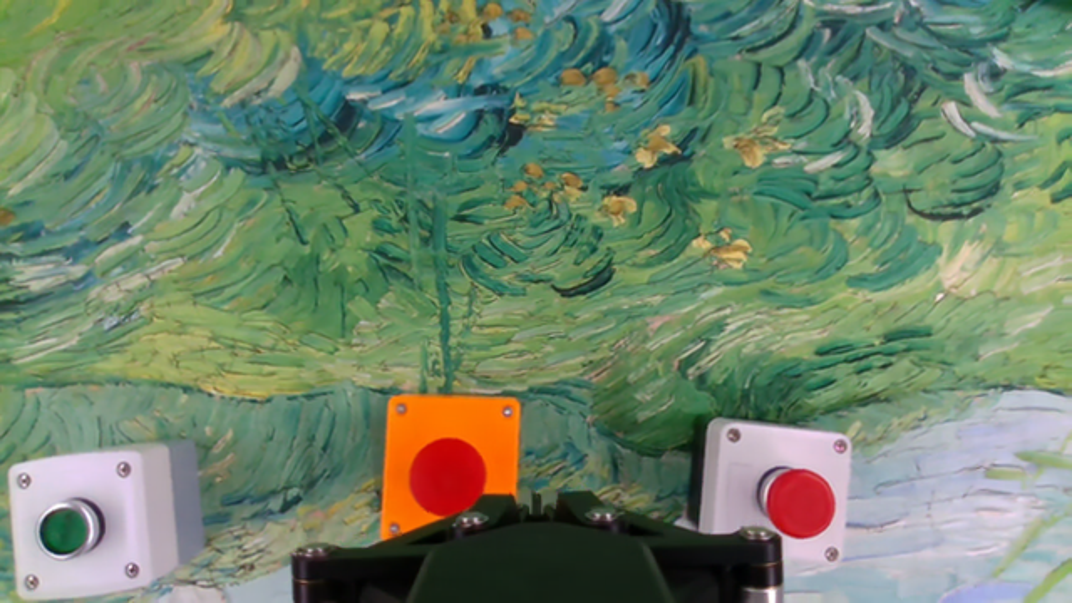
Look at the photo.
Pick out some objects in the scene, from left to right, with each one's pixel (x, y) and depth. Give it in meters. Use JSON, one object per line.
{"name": "white box with green button", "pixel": [104, 521], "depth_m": 0.397}
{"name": "orange square with red circle", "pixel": [444, 453], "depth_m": 0.392}
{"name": "white box with red button", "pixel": [791, 481], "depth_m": 0.385}

